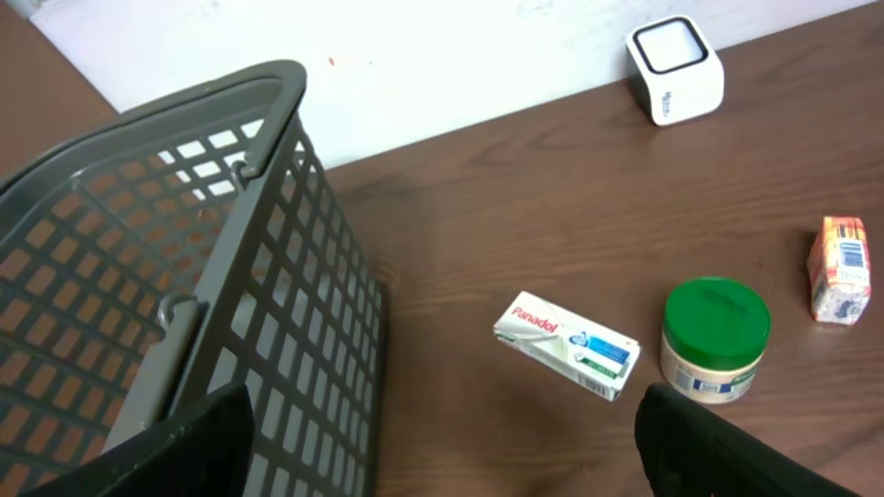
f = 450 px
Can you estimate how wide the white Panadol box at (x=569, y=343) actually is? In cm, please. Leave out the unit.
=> 5.2
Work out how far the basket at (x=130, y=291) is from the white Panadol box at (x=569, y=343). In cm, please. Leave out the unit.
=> 43.4
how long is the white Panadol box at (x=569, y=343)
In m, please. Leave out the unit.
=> 0.121
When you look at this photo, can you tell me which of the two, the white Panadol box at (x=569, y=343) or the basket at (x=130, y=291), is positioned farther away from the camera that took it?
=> basket
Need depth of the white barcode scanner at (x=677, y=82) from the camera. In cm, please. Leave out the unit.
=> 53.6
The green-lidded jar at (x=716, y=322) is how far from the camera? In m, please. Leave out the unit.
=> 0.308
